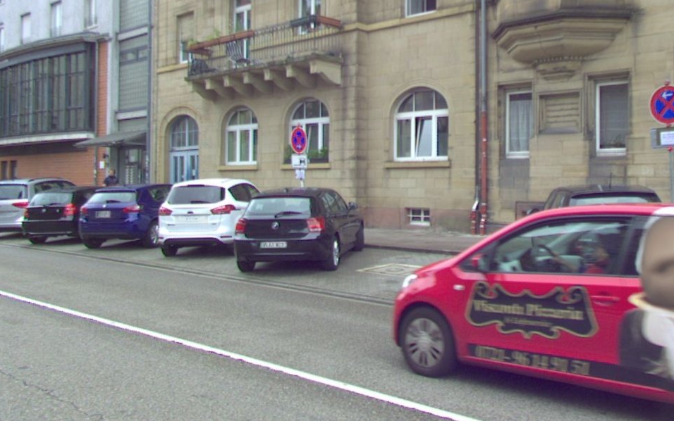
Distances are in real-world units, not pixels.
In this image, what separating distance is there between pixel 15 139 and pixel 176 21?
13.0 metres

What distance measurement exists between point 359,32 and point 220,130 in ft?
22.3

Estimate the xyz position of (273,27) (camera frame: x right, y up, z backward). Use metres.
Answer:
(-1.90, 5.44, -21.50)

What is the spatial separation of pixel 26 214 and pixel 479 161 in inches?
444

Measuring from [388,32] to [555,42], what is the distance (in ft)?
18.3

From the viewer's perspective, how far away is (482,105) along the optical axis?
53.8ft

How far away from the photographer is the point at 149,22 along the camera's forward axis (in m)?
27.5

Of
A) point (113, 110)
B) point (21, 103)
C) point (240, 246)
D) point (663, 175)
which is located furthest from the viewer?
point (21, 103)

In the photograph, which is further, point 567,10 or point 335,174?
point 335,174

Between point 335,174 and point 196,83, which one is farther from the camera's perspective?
point 196,83

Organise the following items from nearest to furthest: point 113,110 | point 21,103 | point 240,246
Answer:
point 240,246
point 113,110
point 21,103

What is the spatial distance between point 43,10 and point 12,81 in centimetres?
365

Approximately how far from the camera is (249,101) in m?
22.3

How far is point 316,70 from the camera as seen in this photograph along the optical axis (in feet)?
61.7

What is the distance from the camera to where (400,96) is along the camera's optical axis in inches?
722

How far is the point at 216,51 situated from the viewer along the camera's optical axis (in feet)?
77.9

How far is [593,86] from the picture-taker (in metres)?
14.5

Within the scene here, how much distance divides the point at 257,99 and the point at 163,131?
247 inches

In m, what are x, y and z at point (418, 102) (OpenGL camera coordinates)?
(2.16, 2.75, -18.20)

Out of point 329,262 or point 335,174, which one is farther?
point 335,174

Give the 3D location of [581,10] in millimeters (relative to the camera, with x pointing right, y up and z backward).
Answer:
(4941, 3941, -13628)

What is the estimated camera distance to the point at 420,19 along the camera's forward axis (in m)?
17.6

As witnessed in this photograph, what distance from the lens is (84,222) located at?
54.8 feet
